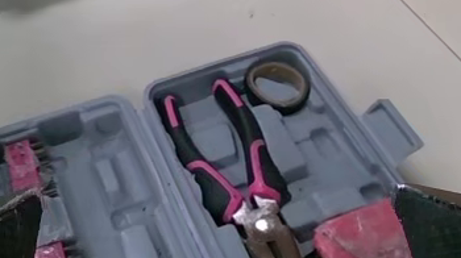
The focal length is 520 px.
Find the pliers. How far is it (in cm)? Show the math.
Position in the image: (268, 237)
Edges: (215, 219), (285, 184)
Apparent span = sqrt((285 - 215)**2 + (219 - 184)**2) = 78 px
Actual span ~ 4.6 cm
Distance = focal length * actual span / apparent span = 520 * 4.6 / 78 = 30.7 cm
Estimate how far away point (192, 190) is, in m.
0.31
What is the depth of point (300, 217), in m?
0.30
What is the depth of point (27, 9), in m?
0.43
